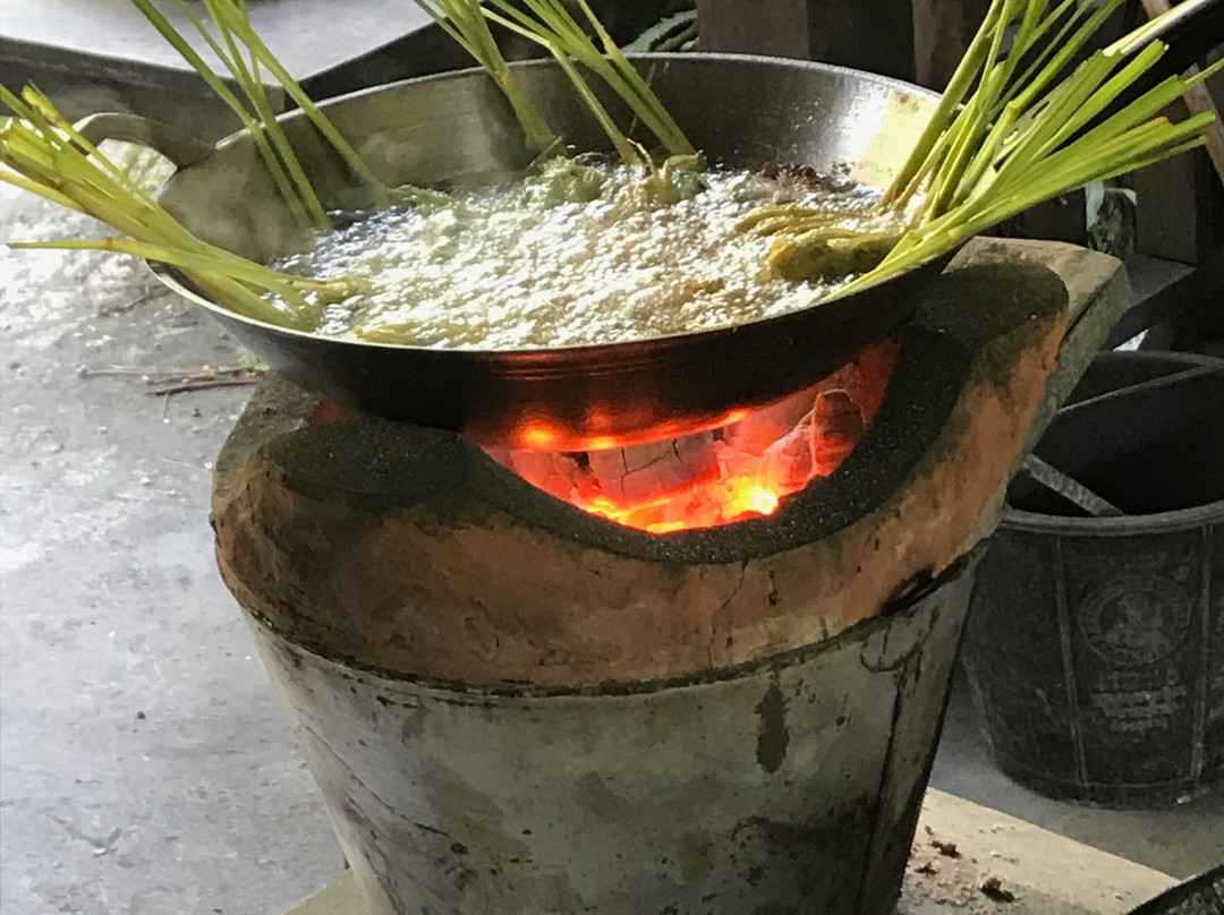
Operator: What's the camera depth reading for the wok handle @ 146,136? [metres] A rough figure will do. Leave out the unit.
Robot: 1.22
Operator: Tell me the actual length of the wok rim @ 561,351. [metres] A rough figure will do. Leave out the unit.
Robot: 0.39
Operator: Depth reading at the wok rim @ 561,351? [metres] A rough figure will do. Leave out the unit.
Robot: 1.04
